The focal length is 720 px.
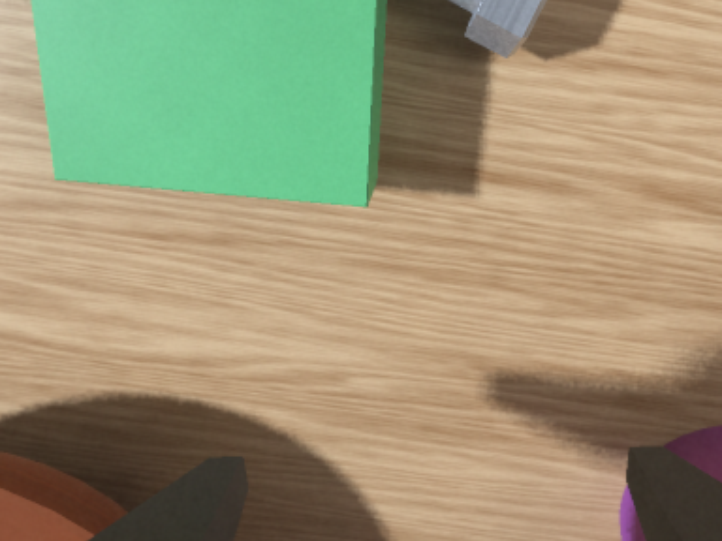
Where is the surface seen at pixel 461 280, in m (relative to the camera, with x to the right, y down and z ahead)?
(0.027, 0.003, 0.191)

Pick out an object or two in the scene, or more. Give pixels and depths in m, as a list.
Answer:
- block (209, 76): 0.154 m

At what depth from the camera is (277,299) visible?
0.20 m

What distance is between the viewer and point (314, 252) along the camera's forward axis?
193 mm

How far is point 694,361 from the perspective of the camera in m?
0.19

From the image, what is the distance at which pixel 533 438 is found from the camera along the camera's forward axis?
0.678ft

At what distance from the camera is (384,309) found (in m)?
0.20

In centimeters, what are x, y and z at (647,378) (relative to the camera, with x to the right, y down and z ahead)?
(8.1, 3.1, 19.5)

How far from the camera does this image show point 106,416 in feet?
0.72

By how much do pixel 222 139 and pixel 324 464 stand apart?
106mm

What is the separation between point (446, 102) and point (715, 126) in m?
0.07

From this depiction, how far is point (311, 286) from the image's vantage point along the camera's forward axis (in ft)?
0.64

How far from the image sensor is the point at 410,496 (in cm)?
21.9
